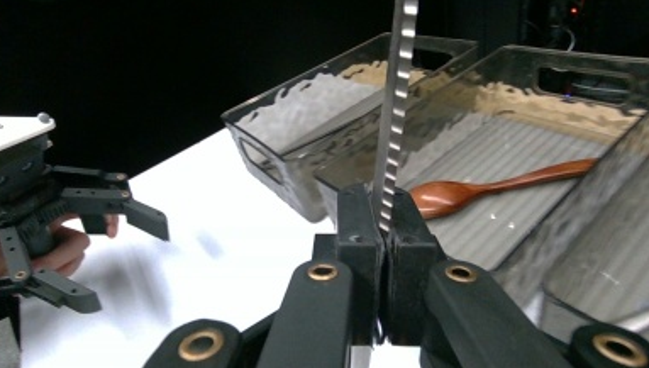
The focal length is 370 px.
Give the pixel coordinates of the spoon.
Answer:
(502, 185)

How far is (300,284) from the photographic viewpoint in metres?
0.067

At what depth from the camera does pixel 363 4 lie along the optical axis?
1317 mm

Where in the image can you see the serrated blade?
(397, 100)

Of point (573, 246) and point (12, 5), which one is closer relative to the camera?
point (573, 246)

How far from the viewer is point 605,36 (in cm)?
147.3

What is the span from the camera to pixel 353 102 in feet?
1.701

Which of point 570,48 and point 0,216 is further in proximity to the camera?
point 570,48

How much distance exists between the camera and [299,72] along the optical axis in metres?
1.264

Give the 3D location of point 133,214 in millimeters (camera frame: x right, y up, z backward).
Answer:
(-158, -25, -305)

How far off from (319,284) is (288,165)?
0.246m

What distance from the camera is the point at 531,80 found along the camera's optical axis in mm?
371

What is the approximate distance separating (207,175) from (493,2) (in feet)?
3.895

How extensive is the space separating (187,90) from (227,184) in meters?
0.730

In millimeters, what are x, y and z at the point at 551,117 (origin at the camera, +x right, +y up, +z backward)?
(230, 67, -366)

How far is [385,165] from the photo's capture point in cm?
8.4

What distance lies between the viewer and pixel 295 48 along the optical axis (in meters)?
1.219

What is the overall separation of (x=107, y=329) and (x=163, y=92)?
84.8 centimetres

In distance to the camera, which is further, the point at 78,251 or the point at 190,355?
the point at 78,251
